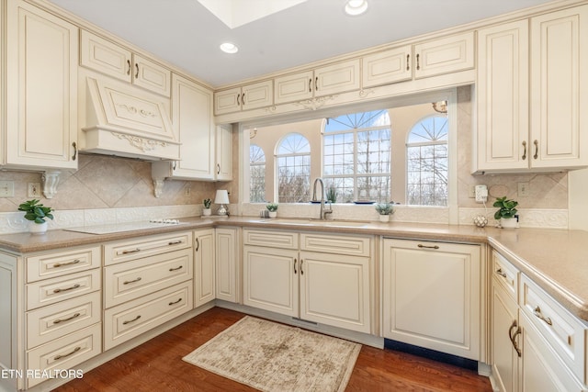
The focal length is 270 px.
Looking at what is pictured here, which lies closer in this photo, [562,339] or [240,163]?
[562,339]

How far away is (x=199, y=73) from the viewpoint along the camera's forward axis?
2.77m

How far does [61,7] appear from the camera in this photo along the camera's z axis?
1808 mm

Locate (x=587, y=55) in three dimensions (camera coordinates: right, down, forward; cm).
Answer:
(184, -88, 167)

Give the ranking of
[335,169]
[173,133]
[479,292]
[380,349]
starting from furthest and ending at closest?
[335,169]
[173,133]
[380,349]
[479,292]

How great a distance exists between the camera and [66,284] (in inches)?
64.7

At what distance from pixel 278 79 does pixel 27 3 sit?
184 centimetres

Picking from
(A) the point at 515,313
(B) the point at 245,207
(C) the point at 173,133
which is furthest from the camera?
(B) the point at 245,207

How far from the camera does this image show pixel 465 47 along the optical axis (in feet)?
6.49

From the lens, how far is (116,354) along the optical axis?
1946 mm

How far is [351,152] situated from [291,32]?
12.2ft

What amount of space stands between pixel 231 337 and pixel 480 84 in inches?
107

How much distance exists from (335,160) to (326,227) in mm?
3657

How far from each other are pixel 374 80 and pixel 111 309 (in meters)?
2.68

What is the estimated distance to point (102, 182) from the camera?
2336 mm

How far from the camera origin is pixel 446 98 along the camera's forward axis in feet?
7.52

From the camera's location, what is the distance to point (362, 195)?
17.1 ft

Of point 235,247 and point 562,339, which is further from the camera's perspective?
point 235,247

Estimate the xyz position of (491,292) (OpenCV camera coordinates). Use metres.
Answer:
(1.25, 0.61, 1.68)

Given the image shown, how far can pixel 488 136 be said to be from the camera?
1.91m

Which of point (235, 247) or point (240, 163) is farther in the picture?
point (240, 163)

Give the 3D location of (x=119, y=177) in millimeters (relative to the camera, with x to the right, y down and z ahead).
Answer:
(-1610, -170, 2467)

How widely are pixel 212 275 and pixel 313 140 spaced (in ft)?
13.6
